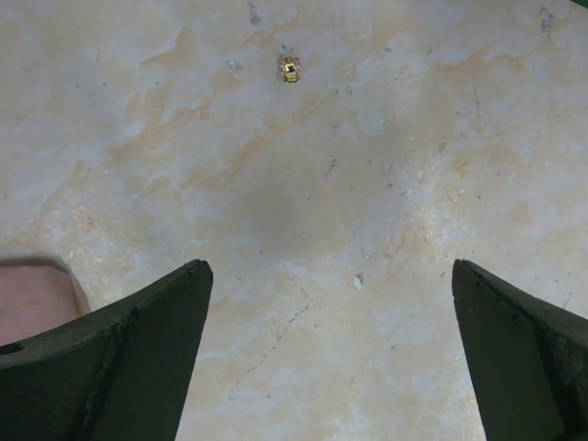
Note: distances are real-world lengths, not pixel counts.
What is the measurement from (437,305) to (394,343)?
0.109 feet

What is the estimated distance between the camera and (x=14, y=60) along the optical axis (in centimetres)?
19.7

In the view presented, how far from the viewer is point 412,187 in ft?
0.73

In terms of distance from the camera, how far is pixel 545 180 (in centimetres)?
22.9

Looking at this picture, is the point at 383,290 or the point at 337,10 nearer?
the point at 337,10

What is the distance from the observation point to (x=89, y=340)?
0.08 metres

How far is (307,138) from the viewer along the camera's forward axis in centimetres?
21.4

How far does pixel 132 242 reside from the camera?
21.7 cm

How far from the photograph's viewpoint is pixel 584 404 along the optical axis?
6.8cm

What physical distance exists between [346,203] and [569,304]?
0.513 ft

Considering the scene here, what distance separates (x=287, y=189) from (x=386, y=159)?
5.5cm

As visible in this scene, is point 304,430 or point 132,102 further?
point 304,430

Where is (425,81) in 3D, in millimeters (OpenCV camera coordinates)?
(69, -72, 213)

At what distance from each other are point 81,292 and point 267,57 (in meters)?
0.15

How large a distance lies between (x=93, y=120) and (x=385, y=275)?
167 millimetres

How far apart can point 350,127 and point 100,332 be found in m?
0.16

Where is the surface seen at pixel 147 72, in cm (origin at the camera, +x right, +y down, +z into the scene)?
(-6.8, -6.9, 20.3)

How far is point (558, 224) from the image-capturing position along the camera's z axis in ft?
0.77

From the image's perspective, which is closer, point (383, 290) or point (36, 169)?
point (36, 169)

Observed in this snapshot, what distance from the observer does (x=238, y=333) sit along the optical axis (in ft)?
0.76

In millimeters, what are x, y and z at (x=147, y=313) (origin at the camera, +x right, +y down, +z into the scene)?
(-34, 22, 103)
